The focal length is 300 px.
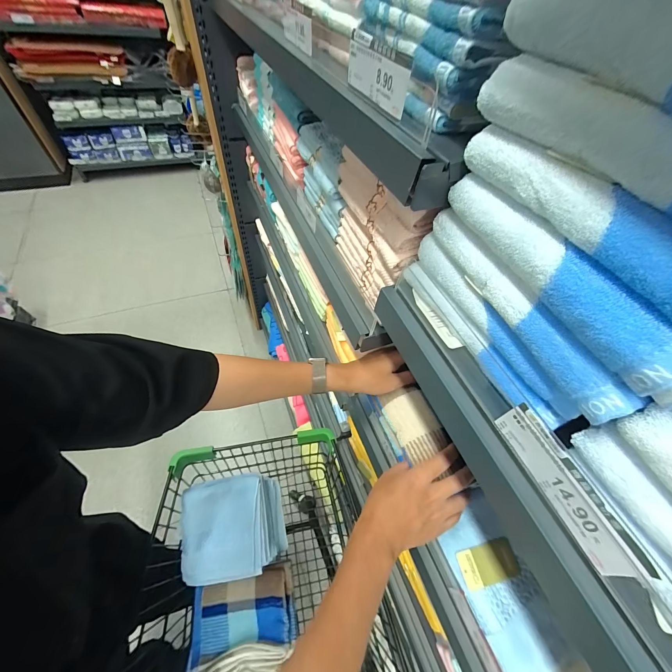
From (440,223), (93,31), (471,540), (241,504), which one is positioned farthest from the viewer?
(93,31)

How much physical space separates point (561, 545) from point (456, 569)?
0.24 metres

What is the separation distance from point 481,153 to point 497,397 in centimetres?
18.1

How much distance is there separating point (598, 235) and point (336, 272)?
0.35 meters

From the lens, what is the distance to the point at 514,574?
373 mm

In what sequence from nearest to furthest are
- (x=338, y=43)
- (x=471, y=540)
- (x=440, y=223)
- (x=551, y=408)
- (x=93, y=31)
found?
1. (x=551, y=408)
2. (x=440, y=223)
3. (x=338, y=43)
4. (x=471, y=540)
5. (x=93, y=31)

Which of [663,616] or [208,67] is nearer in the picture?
[663,616]

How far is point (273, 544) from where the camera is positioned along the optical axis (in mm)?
740

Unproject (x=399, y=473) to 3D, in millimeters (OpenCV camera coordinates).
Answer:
(79, 172, 371)

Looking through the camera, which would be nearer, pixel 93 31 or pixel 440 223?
pixel 440 223

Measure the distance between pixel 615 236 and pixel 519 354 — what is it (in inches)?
3.71

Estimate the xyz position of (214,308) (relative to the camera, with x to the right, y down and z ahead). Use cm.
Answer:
(-87.9, -20.0, 215.2)

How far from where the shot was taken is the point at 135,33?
1890 millimetres

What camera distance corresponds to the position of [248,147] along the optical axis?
961 millimetres

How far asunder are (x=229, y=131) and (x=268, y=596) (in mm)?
1269

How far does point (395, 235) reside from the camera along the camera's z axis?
312 millimetres

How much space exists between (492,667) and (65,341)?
56.5 centimetres

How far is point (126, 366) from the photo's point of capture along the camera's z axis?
303 millimetres

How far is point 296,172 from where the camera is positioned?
57.8 cm

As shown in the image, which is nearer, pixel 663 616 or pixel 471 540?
pixel 663 616

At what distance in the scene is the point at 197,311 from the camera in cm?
218.6

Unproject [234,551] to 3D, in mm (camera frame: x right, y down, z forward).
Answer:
(-221, 470, 646)

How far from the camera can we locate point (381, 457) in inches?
19.96
